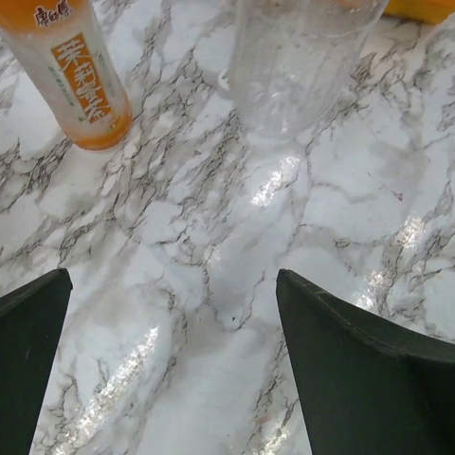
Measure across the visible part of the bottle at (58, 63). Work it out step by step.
Real size: about 5.7 cm
Endpoints: (33, 81), (101, 34)
Apparent size = sqrt((101 - 33)^2 + (81 - 34)^2) = 83 px
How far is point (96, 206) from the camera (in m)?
0.337
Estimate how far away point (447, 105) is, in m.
0.347
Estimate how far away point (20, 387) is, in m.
0.104
